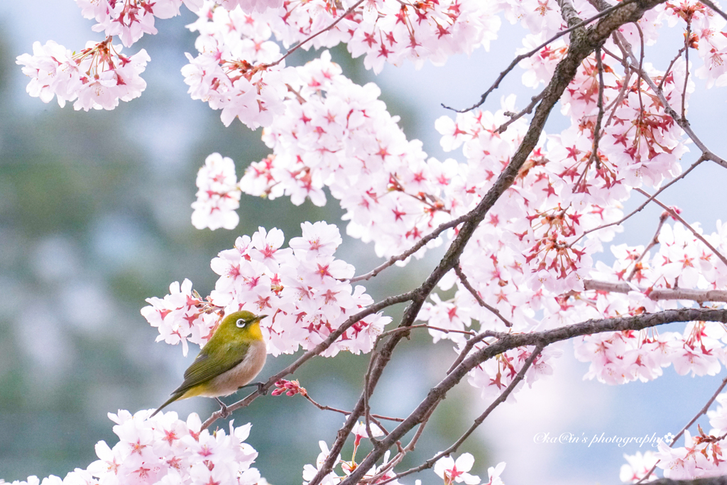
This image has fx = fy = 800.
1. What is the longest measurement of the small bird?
11.6 cm.
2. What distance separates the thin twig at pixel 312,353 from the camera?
50.3 cm.
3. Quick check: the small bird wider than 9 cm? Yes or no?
No.
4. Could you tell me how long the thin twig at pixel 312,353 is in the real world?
16.4 cm.
